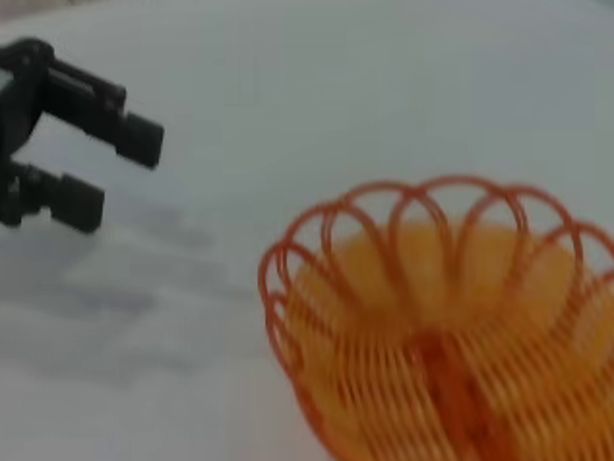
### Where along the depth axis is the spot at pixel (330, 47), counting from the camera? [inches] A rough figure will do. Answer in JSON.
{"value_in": 27}

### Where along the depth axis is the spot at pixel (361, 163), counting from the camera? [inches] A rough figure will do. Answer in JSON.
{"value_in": 22}

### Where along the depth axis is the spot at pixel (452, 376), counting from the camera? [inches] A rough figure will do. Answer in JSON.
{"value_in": 16}

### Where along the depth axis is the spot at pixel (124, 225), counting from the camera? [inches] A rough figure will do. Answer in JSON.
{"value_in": 21}

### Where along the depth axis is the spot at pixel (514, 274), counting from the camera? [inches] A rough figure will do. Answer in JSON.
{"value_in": 17}

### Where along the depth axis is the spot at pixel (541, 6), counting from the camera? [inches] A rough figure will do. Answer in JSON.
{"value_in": 28}

